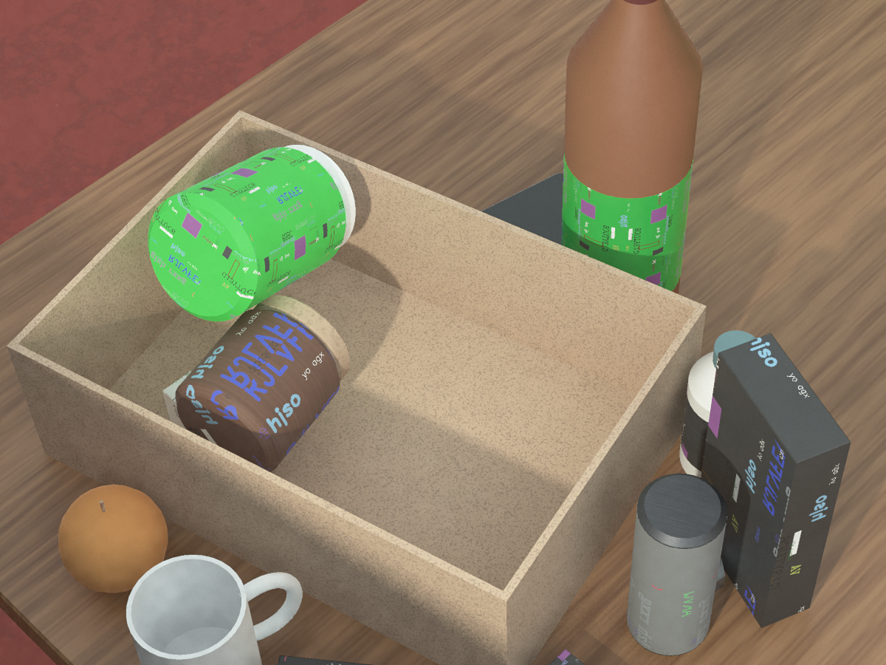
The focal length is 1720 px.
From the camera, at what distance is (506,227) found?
1.18 metres

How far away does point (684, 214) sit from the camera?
47.04 inches

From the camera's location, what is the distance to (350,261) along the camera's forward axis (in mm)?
1317

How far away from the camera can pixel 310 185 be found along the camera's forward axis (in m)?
1.17

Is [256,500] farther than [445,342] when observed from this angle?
No

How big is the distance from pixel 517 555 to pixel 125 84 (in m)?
1.57

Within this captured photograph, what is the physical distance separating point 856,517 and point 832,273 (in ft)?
0.73

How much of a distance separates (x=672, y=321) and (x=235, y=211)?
299 mm

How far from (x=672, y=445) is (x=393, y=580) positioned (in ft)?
0.83

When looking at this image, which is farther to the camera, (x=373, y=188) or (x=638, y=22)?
(x=373, y=188)

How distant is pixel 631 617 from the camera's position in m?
1.09

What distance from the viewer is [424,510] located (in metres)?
1.18

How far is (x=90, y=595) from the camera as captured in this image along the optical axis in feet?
3.76

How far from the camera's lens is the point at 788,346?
1.26 m

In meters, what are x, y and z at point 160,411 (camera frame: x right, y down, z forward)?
(-0.203, 0.057, 1.239)

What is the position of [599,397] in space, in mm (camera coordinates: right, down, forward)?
(112, 47, 1234)

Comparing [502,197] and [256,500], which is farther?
[502,197]
